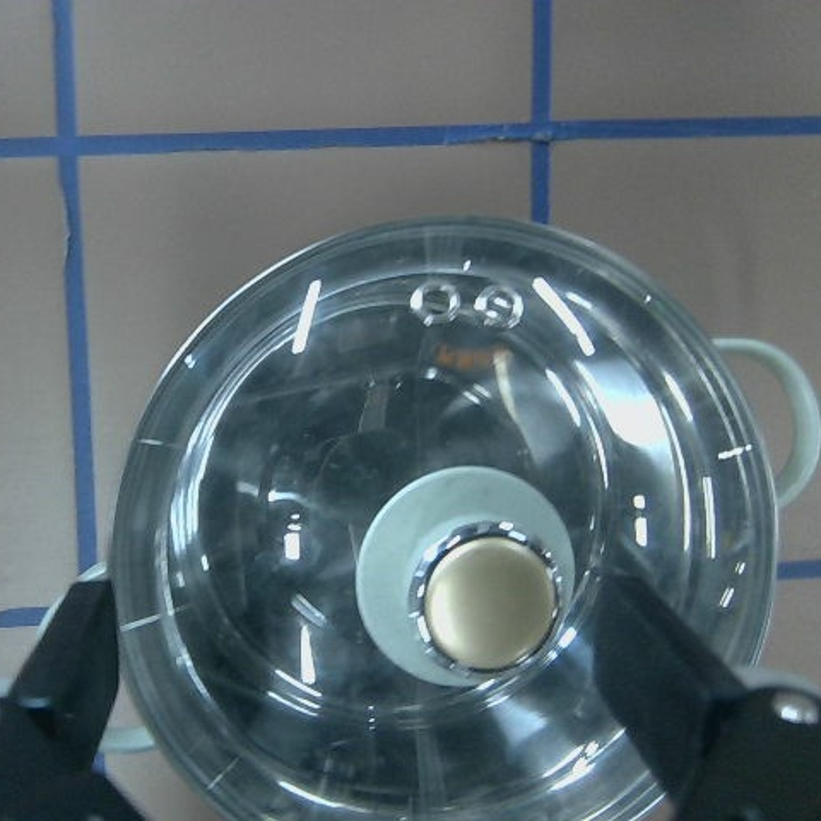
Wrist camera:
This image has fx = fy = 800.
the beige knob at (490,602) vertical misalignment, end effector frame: Down by 3.0 cm
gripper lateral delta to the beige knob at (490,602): Right by 4.2 cm
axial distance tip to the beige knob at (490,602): 6.3 cm
